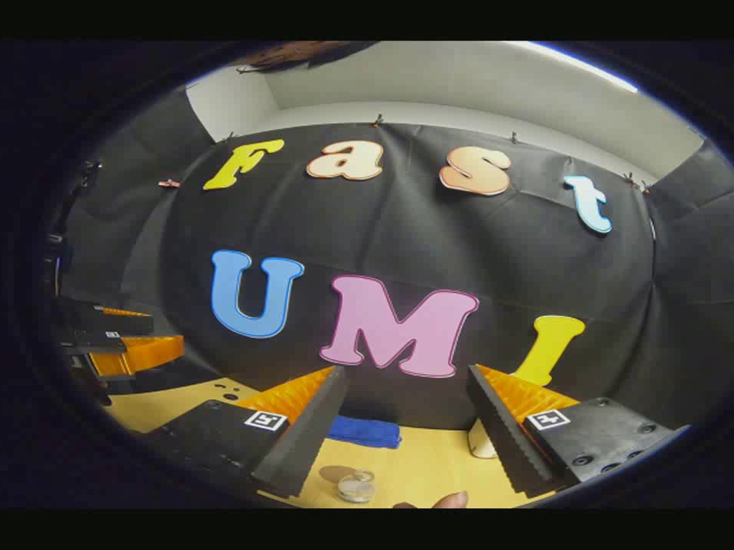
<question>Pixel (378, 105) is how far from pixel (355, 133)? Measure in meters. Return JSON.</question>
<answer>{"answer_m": 0.311}</answer>
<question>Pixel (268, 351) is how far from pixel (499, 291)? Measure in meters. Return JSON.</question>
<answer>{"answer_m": 0.719}</answer>
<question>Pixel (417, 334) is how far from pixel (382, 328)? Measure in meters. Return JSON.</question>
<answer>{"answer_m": 0.092}</answer>
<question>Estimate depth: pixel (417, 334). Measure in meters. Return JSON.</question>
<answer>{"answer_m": 0.608}</answer>
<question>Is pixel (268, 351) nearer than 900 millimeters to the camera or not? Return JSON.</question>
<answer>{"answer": true}</answer>
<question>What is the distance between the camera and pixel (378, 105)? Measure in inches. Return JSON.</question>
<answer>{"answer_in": 33.0}</answer>
